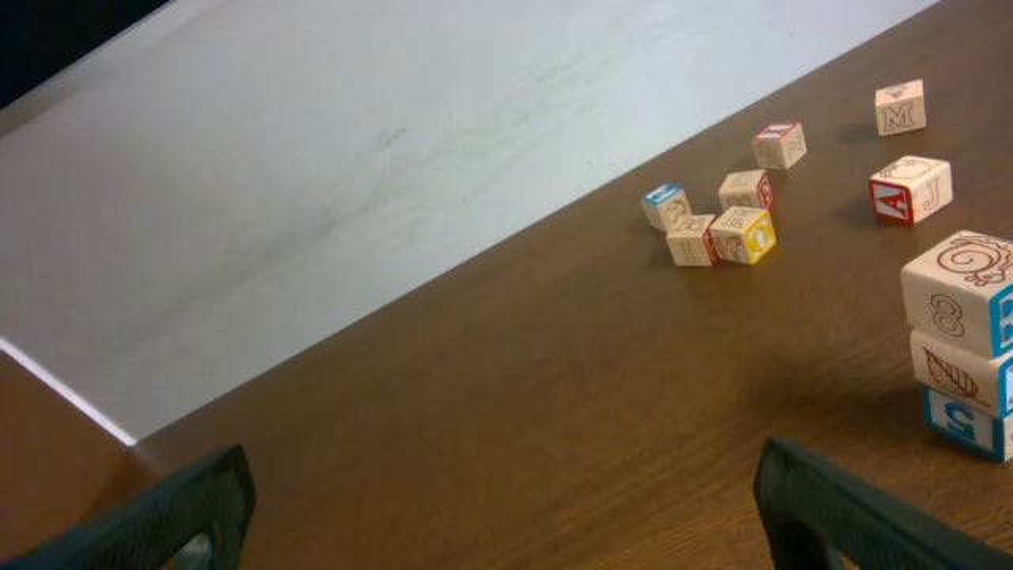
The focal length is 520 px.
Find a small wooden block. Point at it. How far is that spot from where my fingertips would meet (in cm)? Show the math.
Where the fingertips would meet: pixel (503, 468), depth: about 9.5 cm
Small wooden block: pixel (902, 97), depth: about 40.5 cm
Ahead = object depth - fingertip depth = 40.5 - 9.5 = 31.0 cm
Right of the fingertips: about 31.5 cm
Down from the fingertips: about -18.4 cm
Distance = sqrt(ahead^2 + right^2 + down^2) = sqrt(31.0^2 + 31.5^2 + (-18.4)^2) = 47.9 cm
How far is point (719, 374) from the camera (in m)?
0.31
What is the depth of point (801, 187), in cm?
42.5
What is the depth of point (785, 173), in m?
0.46
